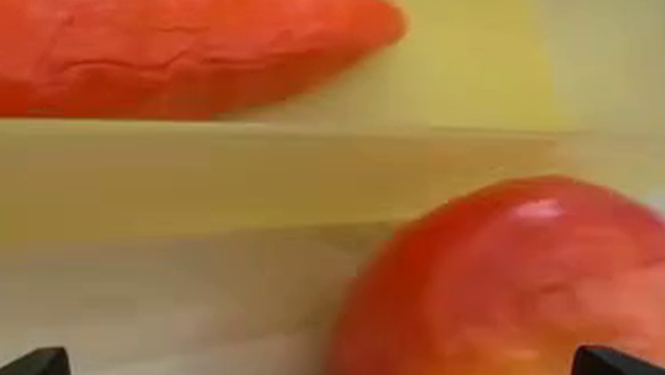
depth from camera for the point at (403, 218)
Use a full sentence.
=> From where the picture was taken, the point at (403, 218) is about 21.5 centimeters away.
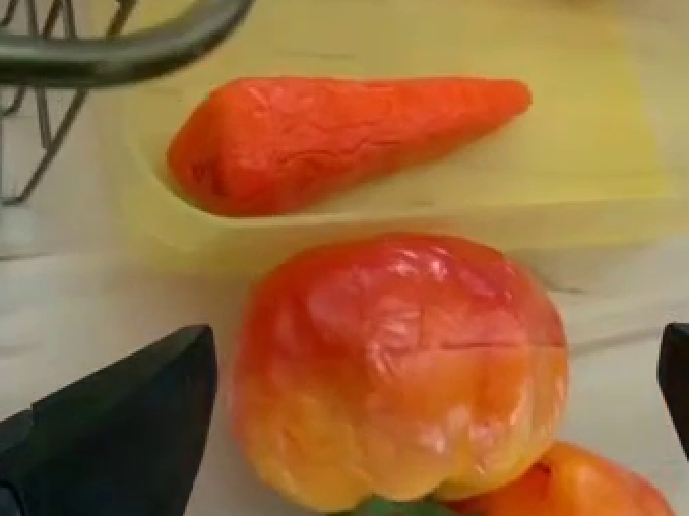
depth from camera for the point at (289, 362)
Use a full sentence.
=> From where the picture was taken, the point at (289, 362) is about 13.4 centimeters away.
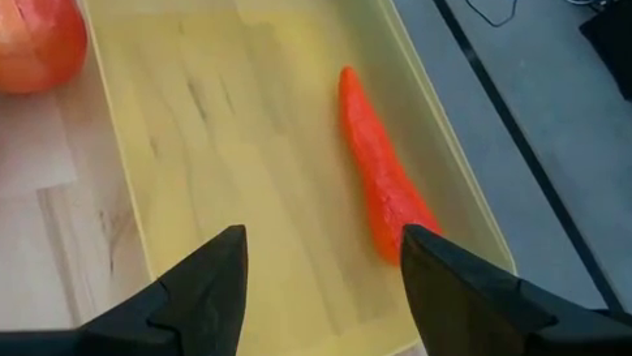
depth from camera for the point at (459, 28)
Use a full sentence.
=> From where the picture was taken, the point at (459, 28) is about 192.7 centimeters away.
